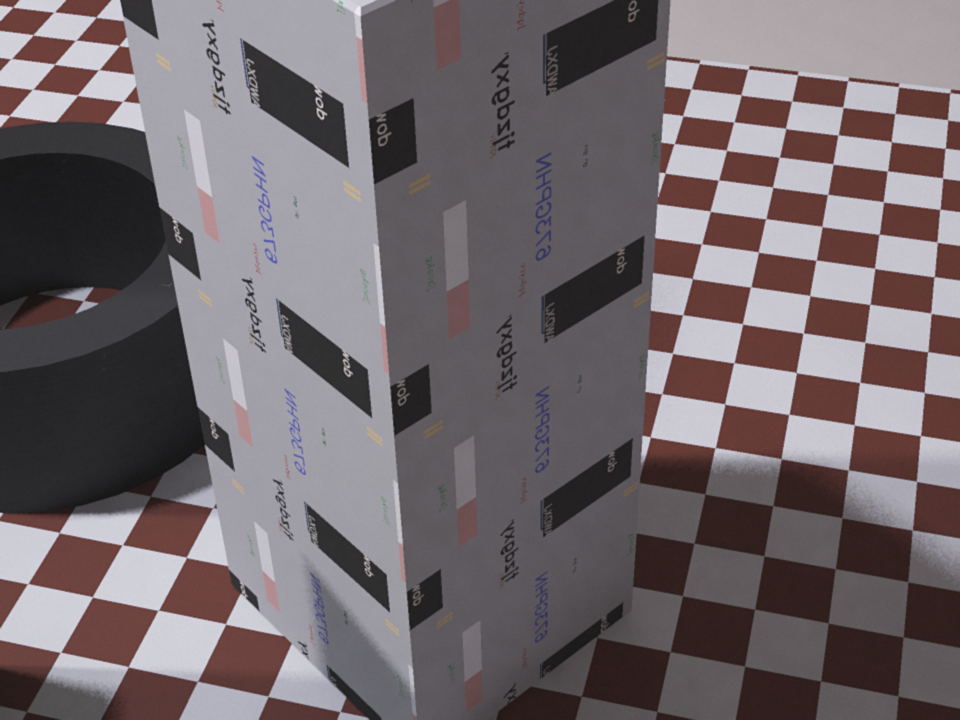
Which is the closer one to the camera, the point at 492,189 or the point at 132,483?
the point at 492,189

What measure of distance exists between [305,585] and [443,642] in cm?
3.9

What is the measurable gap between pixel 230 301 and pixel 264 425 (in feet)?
0.10

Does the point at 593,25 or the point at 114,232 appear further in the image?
the point at 114,232

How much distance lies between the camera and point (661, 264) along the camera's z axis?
1.563 ft

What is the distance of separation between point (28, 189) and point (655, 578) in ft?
0.68

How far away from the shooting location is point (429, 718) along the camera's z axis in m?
0.34

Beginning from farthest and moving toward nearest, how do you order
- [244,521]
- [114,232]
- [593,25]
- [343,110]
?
[114,232], [244,521], [593,25], [343,110]

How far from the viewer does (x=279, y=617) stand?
37.0 centimetres

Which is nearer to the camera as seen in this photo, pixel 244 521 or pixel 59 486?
pixel 244 521

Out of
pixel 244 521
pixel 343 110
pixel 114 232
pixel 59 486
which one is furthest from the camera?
pixel 114 232

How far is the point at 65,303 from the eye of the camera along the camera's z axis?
1.538ft

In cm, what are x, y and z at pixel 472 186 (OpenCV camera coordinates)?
(-0.1, -2.8, 25.9)

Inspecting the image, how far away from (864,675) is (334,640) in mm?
121

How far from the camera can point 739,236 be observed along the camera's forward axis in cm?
48.6

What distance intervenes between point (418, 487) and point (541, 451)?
1.30 inches

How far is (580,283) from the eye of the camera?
0.964 feet

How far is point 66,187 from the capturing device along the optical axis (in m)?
0.45

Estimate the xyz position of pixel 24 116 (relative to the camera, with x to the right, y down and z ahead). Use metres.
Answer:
(-0.156, -0.083, 0.545)

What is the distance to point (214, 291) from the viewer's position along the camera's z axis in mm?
309

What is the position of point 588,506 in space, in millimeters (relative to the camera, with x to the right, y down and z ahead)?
(23, 31, 338)

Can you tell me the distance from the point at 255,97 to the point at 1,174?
0.685 ft

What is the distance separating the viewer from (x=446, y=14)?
0.23 m
